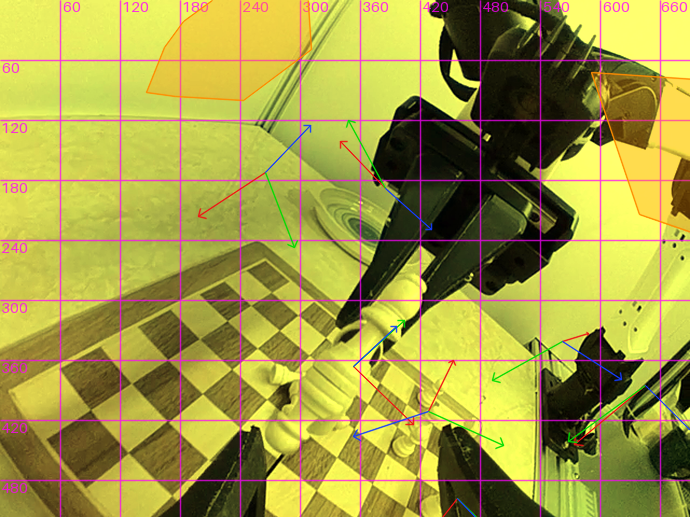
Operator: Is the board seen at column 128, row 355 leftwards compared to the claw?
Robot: yes
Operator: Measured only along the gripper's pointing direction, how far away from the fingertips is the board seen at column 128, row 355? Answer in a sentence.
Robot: Moving straight along its axis, the tool tip reaches the level of the board seen at column 128, row 355 after 0.087 m.
